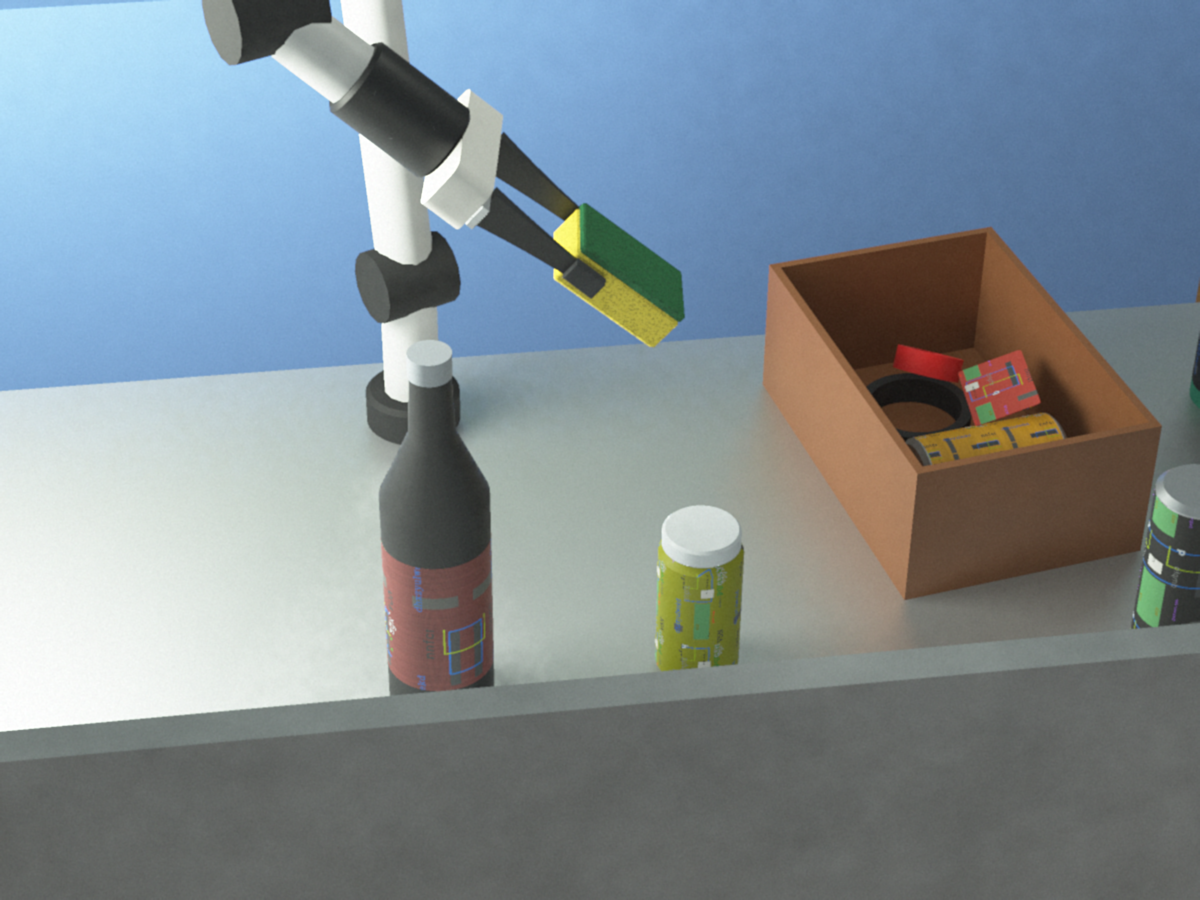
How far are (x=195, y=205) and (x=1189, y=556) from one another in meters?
1.220

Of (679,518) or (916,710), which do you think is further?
(679,518)

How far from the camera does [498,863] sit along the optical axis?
1.168m

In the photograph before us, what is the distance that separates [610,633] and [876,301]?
1.380 ft

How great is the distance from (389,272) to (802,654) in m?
0.442

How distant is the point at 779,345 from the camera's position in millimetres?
2102

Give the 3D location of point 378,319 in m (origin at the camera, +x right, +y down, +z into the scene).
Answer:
(-0.176, -0.104, 2.026)

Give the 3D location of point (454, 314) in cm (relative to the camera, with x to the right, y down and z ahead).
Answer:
(-14.7, -13.7, 256.5)

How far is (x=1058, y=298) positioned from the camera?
2661 millimetres

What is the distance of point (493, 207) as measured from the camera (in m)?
1.665

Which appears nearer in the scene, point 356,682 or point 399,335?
point 356,682

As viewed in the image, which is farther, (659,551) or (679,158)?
(679,158)

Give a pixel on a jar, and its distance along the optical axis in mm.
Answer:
[699,589], 1790 mm

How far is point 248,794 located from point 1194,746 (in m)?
0.437

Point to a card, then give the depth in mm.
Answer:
(998,388), 2033 mm

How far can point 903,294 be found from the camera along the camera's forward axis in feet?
7.035

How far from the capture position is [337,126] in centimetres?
242.0

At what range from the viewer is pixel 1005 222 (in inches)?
102.15

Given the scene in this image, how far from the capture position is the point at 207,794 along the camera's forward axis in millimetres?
1117
